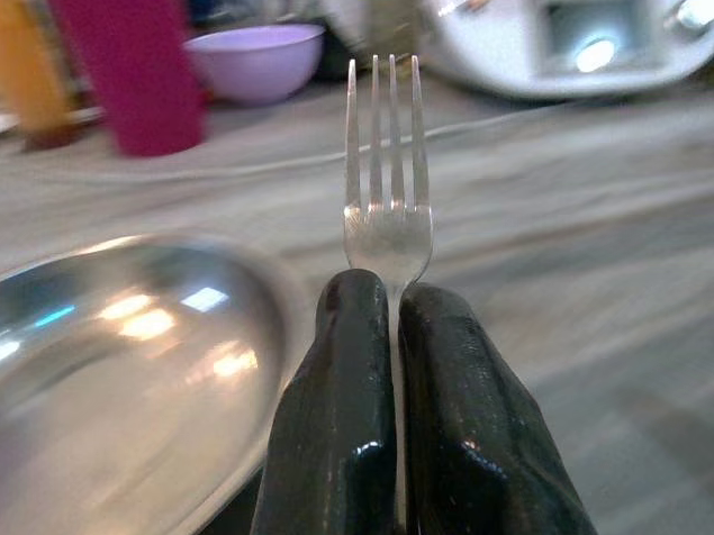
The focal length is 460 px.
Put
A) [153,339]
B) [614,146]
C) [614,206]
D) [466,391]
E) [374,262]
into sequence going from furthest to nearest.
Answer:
[614,146] > [614,206] > [153,339] > [374,262] > [466,391]

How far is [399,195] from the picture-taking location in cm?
13.2

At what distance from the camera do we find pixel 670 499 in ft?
0.44

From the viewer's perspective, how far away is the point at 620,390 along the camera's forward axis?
0.546 feet

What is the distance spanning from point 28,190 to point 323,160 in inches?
8.57

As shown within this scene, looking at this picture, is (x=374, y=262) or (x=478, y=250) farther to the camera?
(x=478, y=250)

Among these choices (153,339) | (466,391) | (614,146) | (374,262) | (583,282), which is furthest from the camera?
(614,146)

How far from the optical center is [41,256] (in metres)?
0.26

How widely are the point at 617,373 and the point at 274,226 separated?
19.1 cm

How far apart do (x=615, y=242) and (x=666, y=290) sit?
41mm

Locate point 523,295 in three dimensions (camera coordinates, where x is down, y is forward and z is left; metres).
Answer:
(0.013, 0.212, -0.078)

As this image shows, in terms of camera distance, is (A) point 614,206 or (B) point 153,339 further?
(A) point 614,206

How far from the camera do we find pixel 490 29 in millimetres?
399

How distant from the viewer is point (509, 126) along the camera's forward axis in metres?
0.40

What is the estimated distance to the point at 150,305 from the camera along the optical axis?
0.19m

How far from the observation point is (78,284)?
0.19 m

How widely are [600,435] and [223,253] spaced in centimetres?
15.9

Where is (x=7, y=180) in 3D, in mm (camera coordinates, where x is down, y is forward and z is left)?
(-67, 349, 269)

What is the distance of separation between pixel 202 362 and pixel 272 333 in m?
0.03

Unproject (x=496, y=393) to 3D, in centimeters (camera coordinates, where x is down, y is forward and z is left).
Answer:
(1.7, 6.2, -1.9)

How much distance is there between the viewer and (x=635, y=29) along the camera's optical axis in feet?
1.33

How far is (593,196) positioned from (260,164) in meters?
0.23

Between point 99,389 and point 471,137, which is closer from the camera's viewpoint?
point 99,389
